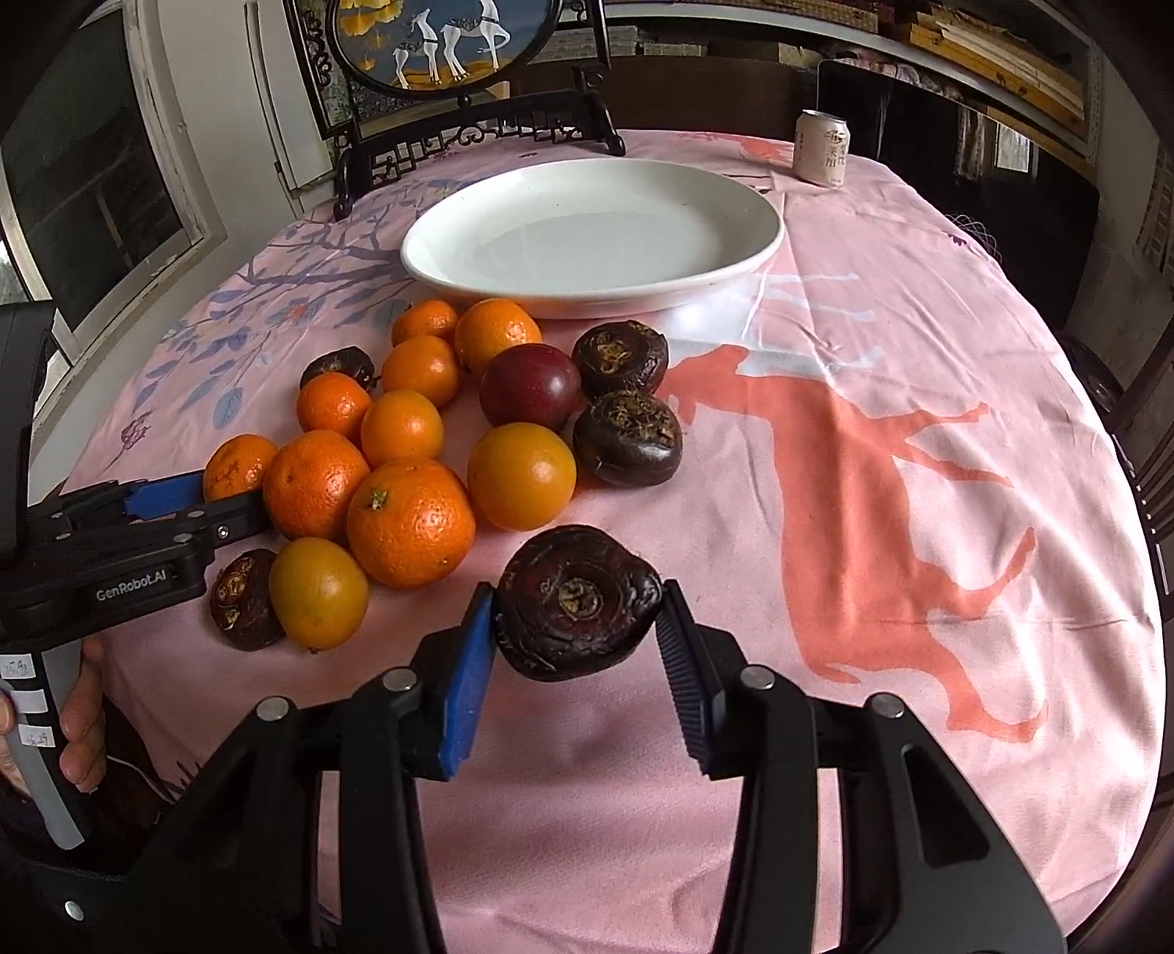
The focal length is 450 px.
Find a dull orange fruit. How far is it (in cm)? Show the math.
Location: (519, 468)
Edge pixels: (483, 437), (559, 513)
Apparent size = √((559 − 483)² + (513 − 437)²) = 107 px
Real size ≈ 3.4 cm
Distance = focal length × real size ÷ apparent size = 450 × 3.4 ÷ 107 = 14.3 cm
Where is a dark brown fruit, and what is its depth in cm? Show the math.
Location: (577, 601)
Edge pixels: (522, 674), (617, 542)
Apparent size = √((617 − 522)² + (674 − 542)²) = 163 px
Real size ≈ 4.1 cm
Distance = focal length × real size ÷ apparent size = 450 × 4.1 ÷ 163 = 11.3 cm
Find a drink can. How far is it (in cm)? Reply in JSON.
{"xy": [821, 137], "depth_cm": 33.0}
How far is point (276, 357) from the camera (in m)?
0.252
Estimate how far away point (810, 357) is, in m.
0.196
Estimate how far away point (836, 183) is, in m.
0.370
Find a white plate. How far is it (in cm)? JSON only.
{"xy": [577, 236], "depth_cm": 28.4}
